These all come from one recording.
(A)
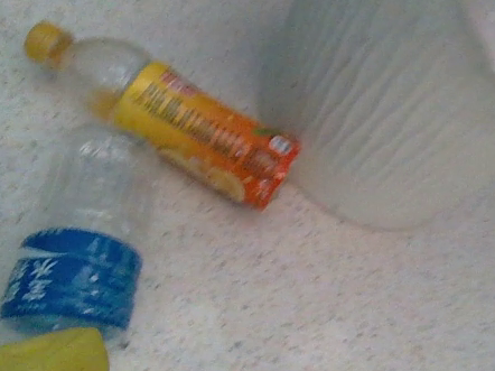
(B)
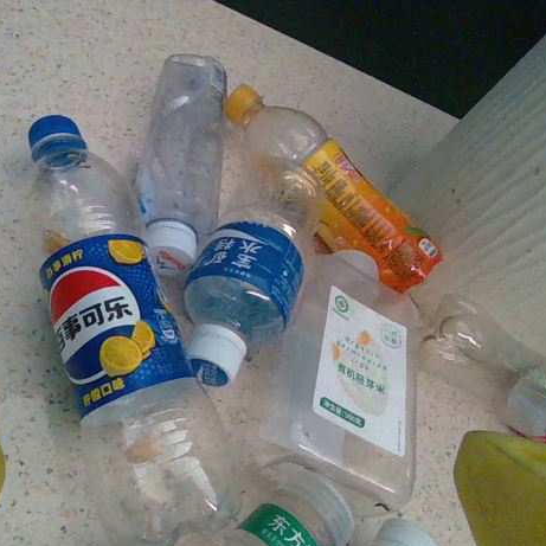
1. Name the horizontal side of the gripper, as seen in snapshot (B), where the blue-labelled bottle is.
left
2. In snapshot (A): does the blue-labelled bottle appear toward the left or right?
left
